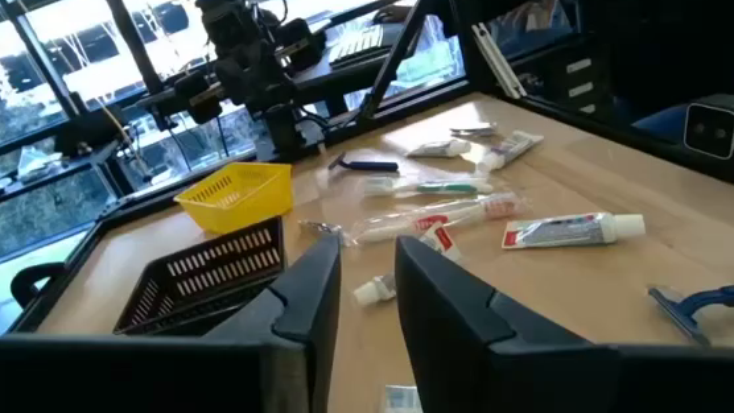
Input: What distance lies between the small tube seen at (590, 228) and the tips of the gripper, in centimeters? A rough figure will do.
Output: 30 cm
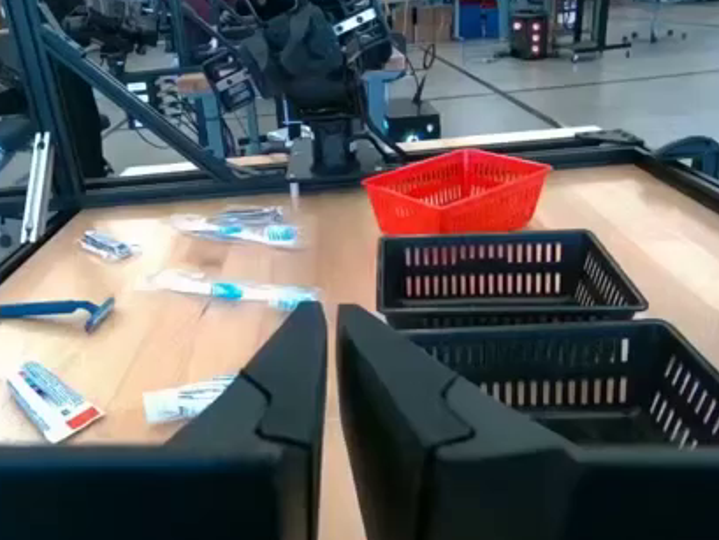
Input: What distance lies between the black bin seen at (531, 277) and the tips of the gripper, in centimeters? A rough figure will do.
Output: 37 cm
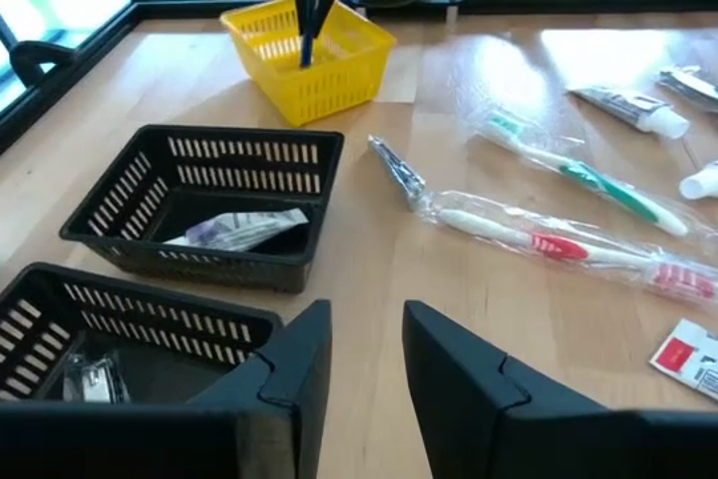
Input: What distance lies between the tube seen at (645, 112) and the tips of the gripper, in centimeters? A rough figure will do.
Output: 35 cm
